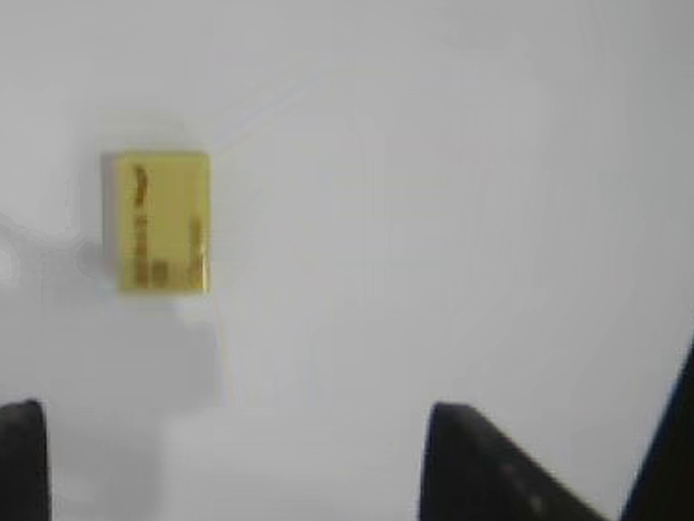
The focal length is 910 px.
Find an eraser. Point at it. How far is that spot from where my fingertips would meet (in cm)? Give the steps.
Where the fingertips would meet: at (235, 495), depth ≈ 12.0 cm
Eraser: at (160, 220), depth ≈ 20.6 cm
Forward = object depth − fingertip depth = 20.6 − 12.0 = 8.6 cm
Right of the fingertips ≈ -1.5 cm
Down from the fingertips ≈ -3.6 cm
Straight-line distance = √(forward² + right² + down²) = √(8.6² + (-1.5)² + (-3.6)²) = 9.4 cm
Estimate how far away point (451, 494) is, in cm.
10.7
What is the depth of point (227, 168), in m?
0.215
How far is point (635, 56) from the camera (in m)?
0.214
